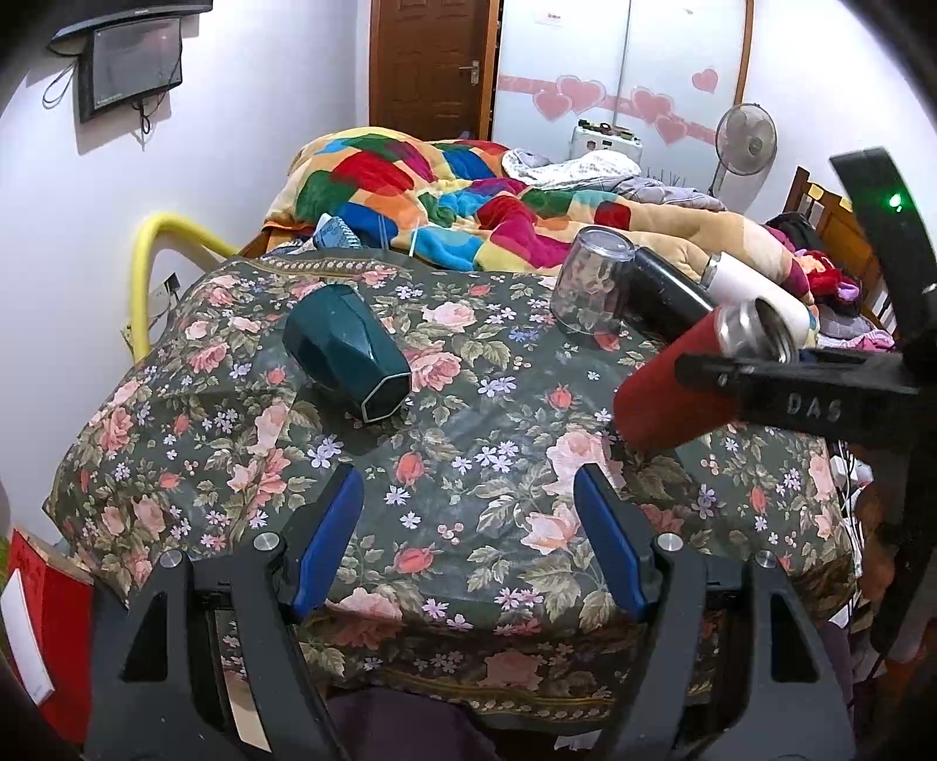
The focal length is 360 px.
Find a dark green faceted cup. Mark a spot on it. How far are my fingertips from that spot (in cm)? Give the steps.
Where the fingertips would meet: at (468, 470), depth ≈ 13.1 cm
Dark green faceted cup: at (337, 339), depth ≈ 21.9 cm
Ahead = object depth - fingertip depth = 21.9 - 13.1 = 8.8 cm
Right of the fingertips ≈ -8.5 cm
Down from the fingertips ≈ -5.9 cm
Straight-line distance = √(ahead² + right² + down²) = √(8.8² + (-8.5)² + (-5.9)²) = 13.6 cm
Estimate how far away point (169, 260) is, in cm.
89.7
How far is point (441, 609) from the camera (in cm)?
17.0
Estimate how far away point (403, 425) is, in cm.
25.3
